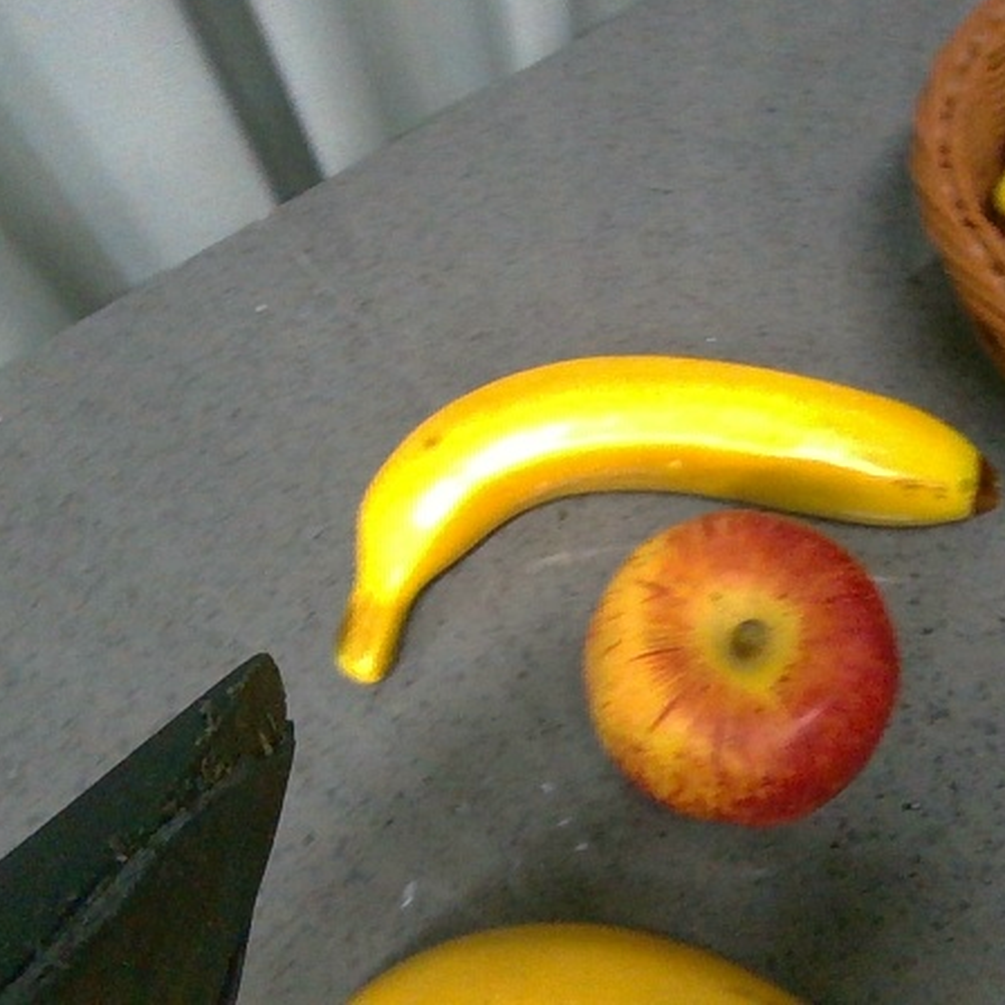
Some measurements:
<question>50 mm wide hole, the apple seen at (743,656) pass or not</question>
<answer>no</answer>
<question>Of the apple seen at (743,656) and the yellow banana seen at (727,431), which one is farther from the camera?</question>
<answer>yellow banana</answer>
